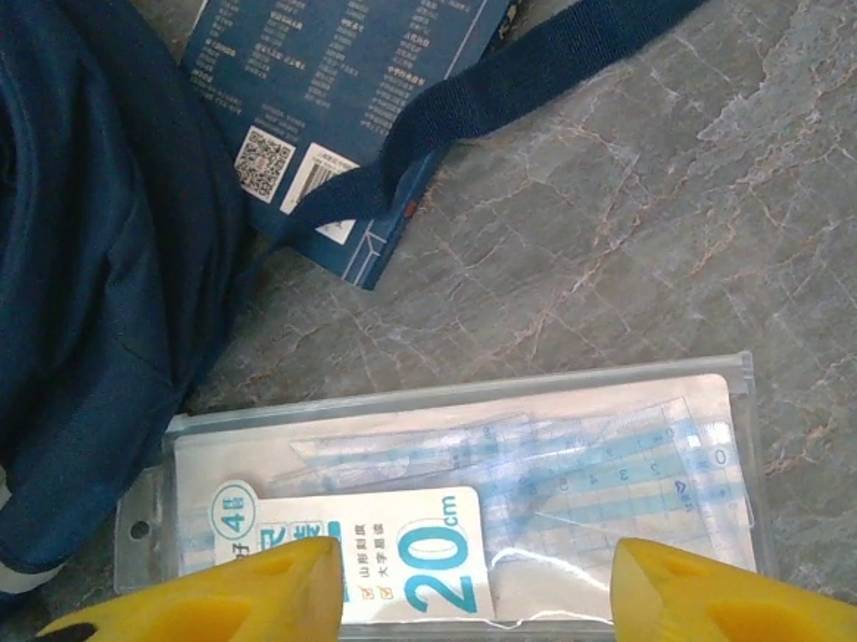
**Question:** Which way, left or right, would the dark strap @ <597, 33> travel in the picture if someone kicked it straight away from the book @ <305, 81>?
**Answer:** Right.

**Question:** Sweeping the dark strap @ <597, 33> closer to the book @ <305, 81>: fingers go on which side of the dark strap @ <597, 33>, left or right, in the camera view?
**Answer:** Right.

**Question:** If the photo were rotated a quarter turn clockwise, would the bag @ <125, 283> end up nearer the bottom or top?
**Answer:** Top.

